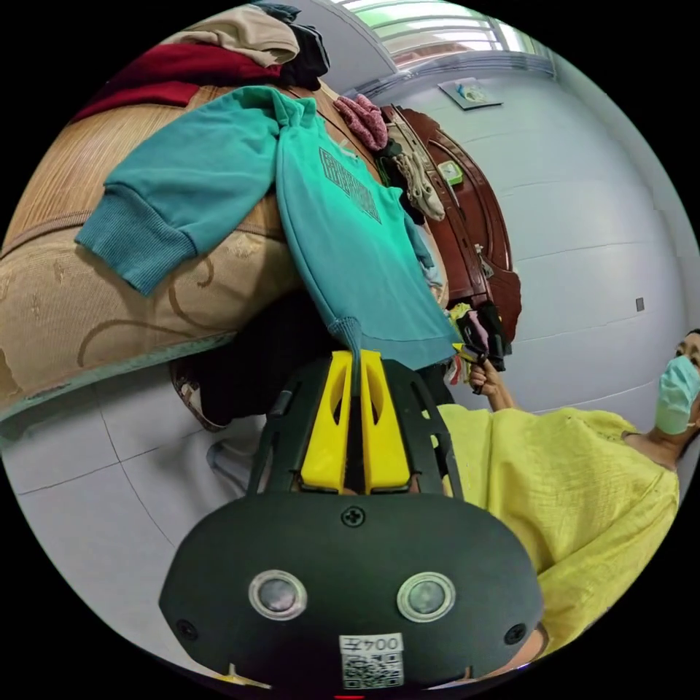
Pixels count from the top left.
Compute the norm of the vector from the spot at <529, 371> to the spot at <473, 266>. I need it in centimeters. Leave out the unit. 89.5
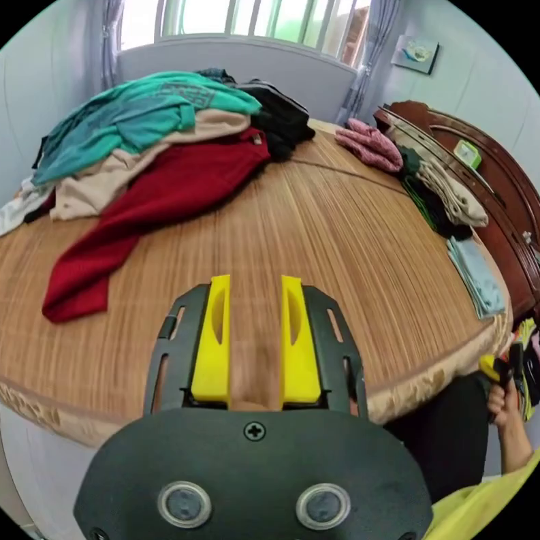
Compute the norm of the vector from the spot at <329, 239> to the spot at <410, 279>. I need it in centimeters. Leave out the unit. 24.6
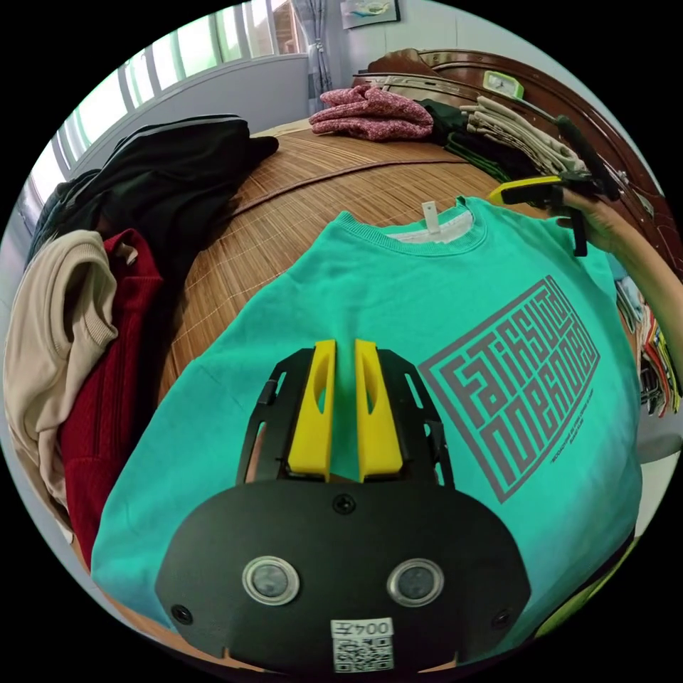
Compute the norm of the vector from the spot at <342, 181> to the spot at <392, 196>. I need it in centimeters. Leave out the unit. 9.7
